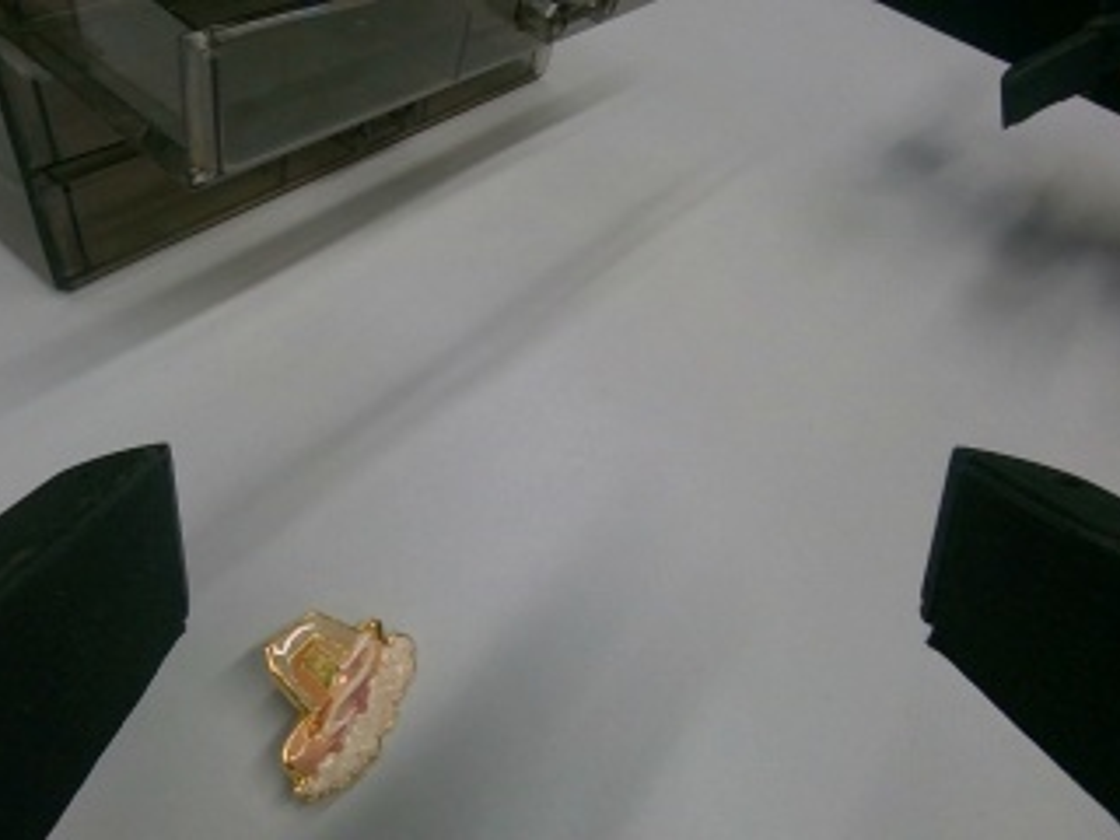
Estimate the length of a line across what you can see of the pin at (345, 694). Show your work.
True span ≈ 3.2 cm
Edges: (335, 621), (358, 776)
Span in the image = √((358 − 335)² + (776 − 621)²) = 157 px
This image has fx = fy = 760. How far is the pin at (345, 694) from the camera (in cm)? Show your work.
Depth = focal length × true span / span in the image = 760 × 3.2 / 157 = 15.5 cm
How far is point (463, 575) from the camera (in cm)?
19.0
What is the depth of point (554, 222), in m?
0.286
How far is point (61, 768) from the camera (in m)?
0.066
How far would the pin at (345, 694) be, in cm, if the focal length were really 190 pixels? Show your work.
Depth = focal length × true span / span in the image = 190 × 3.2 / 157 = 3.9 cm
